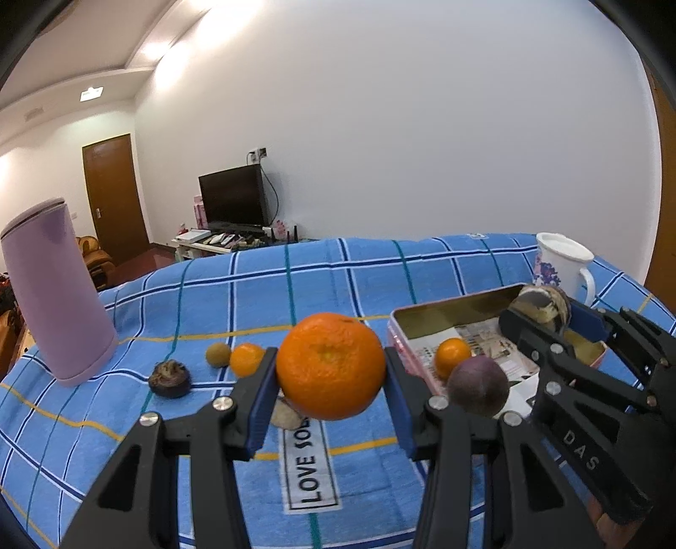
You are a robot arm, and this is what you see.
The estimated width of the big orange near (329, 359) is 4 centimeters.
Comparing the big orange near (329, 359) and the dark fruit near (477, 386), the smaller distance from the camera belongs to the big orange.
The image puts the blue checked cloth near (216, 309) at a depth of 31 centimeters.
